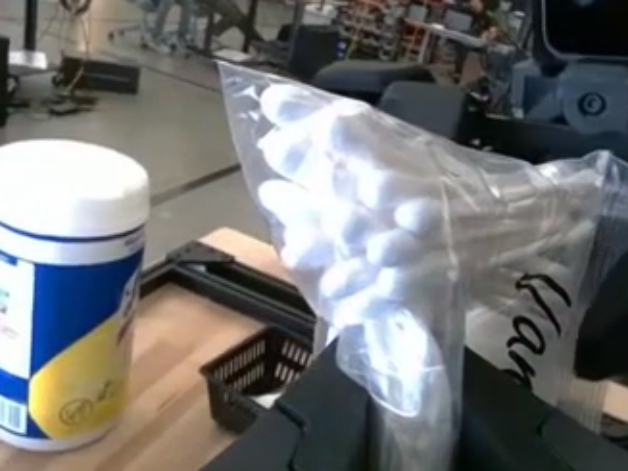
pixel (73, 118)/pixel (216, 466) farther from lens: pixel (73, 118)
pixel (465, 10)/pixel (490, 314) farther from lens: pixel (465, 10)
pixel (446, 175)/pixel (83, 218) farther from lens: pixel (83, 218)
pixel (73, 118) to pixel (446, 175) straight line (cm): 515.8
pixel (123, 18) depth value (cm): 599.9
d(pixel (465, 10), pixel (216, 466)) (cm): 604.4
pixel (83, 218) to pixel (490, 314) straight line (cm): 35.7
